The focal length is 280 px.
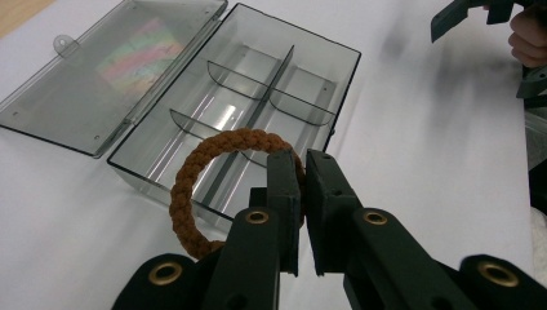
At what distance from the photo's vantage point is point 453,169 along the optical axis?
26.1cm

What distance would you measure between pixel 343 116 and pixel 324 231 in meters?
0.208

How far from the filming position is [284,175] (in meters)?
0.087

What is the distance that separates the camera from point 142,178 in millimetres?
169

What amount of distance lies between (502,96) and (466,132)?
0.274 ft

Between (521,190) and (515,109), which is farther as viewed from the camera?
(515,109)

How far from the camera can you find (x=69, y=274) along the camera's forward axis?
0.180 meters

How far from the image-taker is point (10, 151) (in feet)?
0.687

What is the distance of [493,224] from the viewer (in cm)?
24.1

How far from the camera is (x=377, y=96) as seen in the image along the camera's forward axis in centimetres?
28.9

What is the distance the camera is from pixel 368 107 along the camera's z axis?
11.03 inches

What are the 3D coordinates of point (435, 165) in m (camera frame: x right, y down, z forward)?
(0.151, 0.010, 0.260)

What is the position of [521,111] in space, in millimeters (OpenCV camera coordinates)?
(276, -48, 309)

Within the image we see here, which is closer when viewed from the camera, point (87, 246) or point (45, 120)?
point (87, 246)

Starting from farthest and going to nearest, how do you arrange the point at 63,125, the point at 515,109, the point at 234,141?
1. the point at 515,109
2. the point at 63,125
3. the point at 234,141

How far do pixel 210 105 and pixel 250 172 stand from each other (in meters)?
0.074

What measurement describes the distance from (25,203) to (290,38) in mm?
248

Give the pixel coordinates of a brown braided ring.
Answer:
[219,175]

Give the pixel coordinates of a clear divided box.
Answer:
(258, 110)
